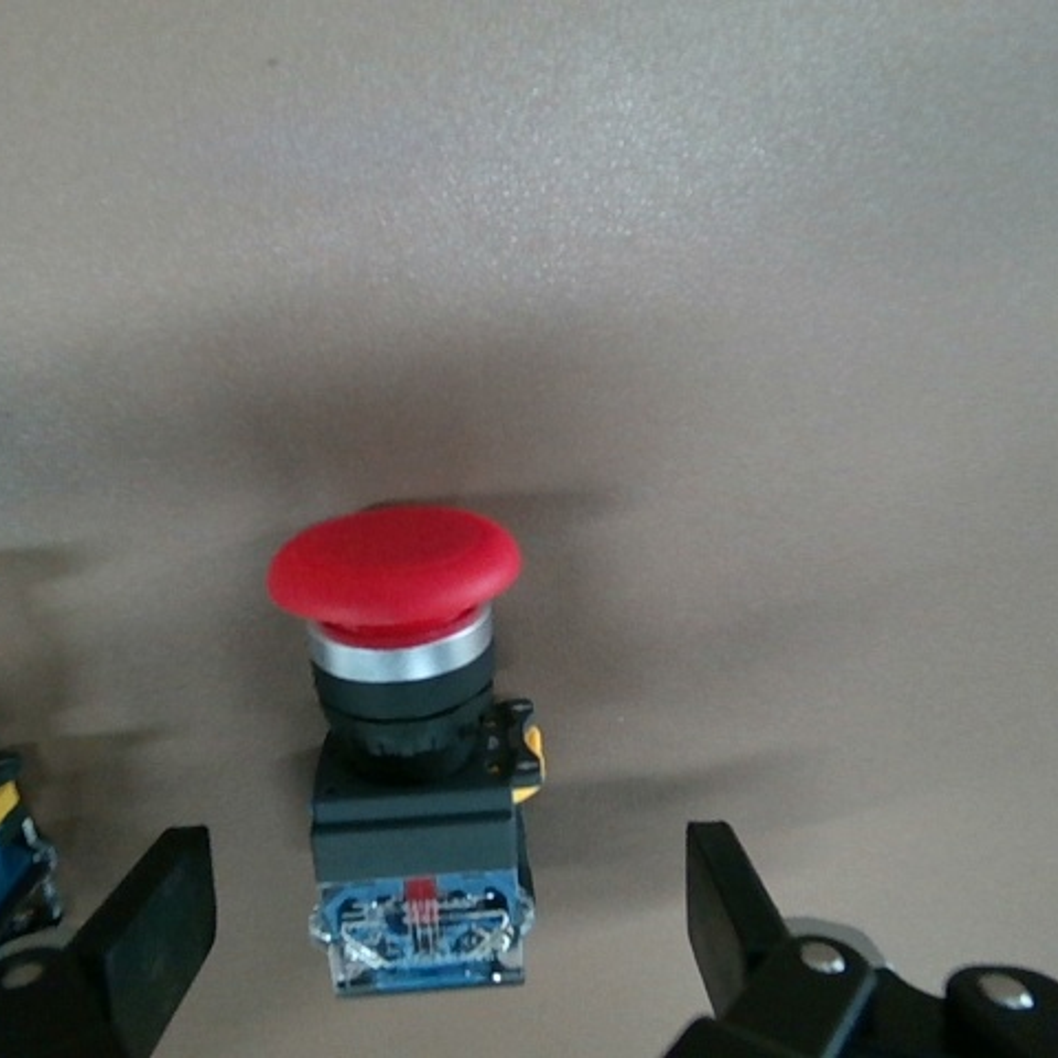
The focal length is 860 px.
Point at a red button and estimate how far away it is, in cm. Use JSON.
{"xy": [391, 578], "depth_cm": 12.9}
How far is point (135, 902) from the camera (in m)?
0.123
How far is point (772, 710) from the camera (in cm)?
16.5
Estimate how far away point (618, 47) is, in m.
0.132
